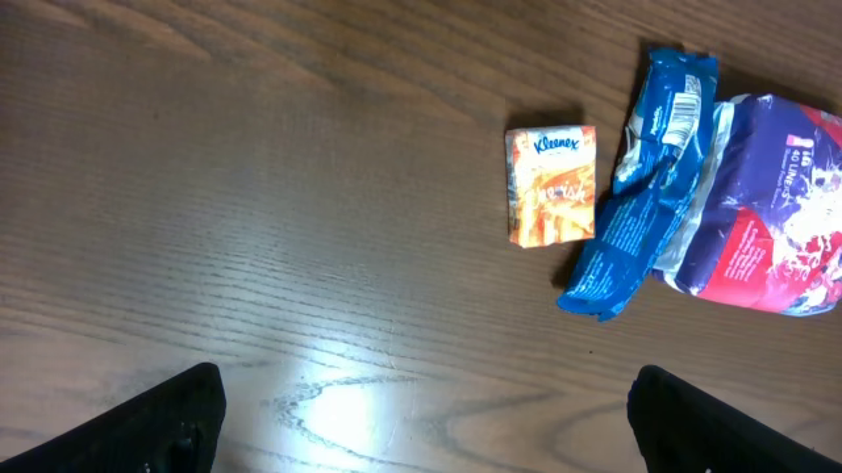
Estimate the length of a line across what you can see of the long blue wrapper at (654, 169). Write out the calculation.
Actual size ≈ 18.9 cm
Edge pixels: (599, 319), (696, 56)
Size in pixels = √((696 − 599)² + (319 − 56)²) = 280 px
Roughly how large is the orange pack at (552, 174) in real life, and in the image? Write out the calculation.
Actual size ≈ 7.2 cm
Edge pixels: (550, 128), (555, 242)
Size in pixels = √((555 − 550)² + (242 − 128)²) = 114 px
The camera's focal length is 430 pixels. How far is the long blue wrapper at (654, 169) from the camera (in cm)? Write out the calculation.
Depth = focal length × actual size / size in pixels = 430 × 18.9 / 280 = 29.0 cm
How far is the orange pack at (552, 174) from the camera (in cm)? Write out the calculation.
Depth = focal length × actual size / size in pixels = 430 × 7.2 / 114 = 27.2 cm
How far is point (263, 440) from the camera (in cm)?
29.9
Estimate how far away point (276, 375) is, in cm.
29.0
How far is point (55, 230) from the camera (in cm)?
24.5
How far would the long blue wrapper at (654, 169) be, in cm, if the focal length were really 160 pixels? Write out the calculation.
Depth = focal length × actual size / size in pixels = 160 × 18.9 / 280 = 10.8 cm
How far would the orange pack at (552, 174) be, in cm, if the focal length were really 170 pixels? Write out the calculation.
Depth = focal length × actual size / size in pixels = 170 × 7.2 / 114 = 10.7 cm
